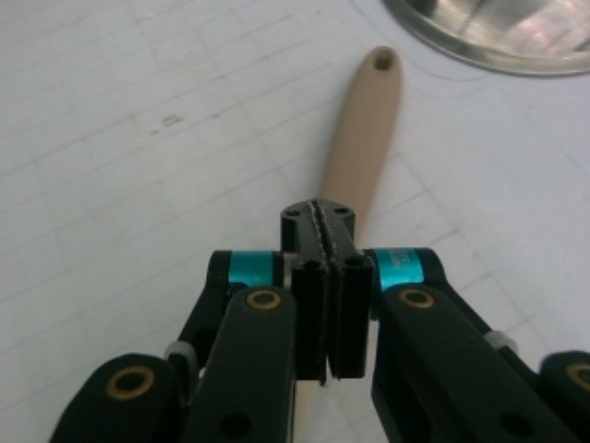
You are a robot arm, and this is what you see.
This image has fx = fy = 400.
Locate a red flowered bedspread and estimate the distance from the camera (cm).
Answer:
not in the image
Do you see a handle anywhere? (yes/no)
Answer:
yes
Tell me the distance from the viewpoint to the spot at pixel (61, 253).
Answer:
about 15.9 centimetres
